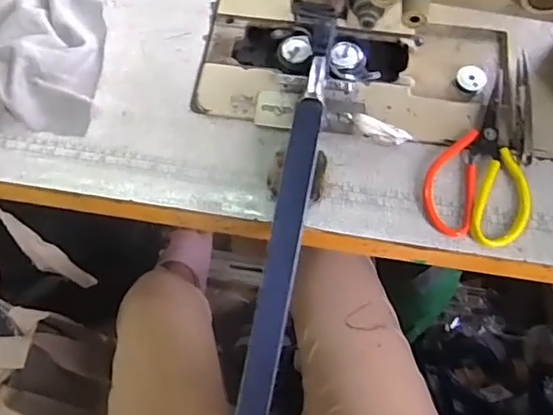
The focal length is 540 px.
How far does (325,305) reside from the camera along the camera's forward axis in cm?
61.6

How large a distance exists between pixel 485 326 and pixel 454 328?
6.0 centimetres

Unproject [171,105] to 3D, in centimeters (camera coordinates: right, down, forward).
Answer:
(-10.4, -10.2, 53.4)

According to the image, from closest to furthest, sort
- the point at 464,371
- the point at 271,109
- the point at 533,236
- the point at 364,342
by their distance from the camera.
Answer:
the point at 533,236 < the point at 271,109 < the point at 364,342 < the point at 464,371

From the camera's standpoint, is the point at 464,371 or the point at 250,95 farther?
the point at 464,371

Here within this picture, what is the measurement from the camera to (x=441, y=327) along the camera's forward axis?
1.087 metres

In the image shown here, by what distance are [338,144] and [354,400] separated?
26.7cm

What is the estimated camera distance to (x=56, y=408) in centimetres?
88.4

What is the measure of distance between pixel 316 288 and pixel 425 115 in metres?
0.230

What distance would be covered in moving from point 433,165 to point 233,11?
0.864 ft

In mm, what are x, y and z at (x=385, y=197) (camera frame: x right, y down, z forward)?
(100, -10, 497)

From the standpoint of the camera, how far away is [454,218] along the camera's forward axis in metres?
0.486

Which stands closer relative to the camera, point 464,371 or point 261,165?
point 261,165

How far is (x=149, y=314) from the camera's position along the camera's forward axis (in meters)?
0.626

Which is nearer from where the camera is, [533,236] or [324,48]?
[533,236]

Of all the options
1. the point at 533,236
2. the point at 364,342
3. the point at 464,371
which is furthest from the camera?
the point at 464,371

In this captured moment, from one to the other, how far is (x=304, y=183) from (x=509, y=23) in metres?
0.287

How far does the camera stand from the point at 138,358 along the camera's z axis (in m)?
0.602

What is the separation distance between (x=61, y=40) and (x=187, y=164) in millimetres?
181

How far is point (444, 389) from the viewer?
3.342ft

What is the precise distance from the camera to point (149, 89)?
0.541 m

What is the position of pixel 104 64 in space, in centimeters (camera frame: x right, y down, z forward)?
(-17.6, -14.7, 54.9)

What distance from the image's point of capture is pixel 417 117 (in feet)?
1.703
